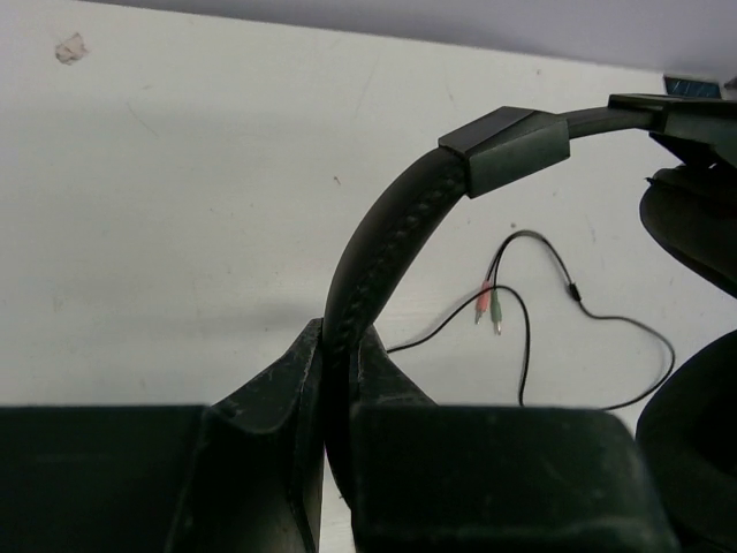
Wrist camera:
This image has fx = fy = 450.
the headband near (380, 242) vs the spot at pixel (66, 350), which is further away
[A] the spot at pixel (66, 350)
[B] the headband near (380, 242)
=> A
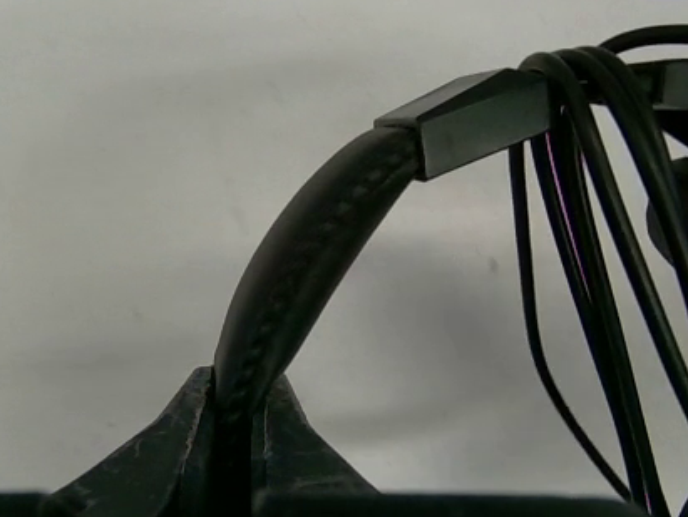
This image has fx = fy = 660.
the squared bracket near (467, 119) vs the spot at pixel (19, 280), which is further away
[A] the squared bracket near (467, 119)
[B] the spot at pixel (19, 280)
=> B
